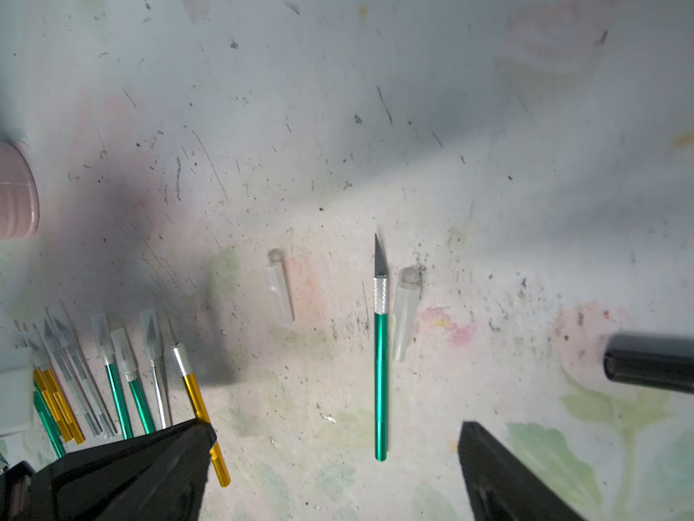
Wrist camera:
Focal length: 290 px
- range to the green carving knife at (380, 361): 0.180 meters
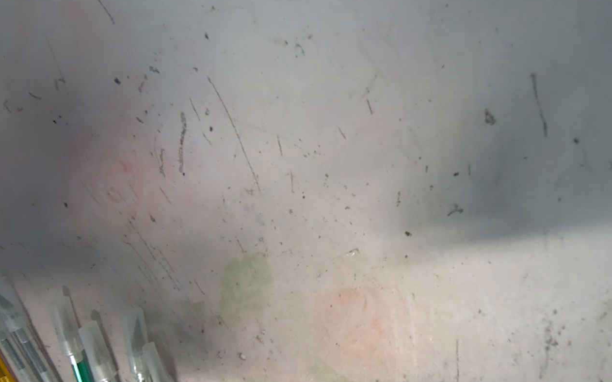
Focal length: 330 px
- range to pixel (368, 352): 0.149 meters
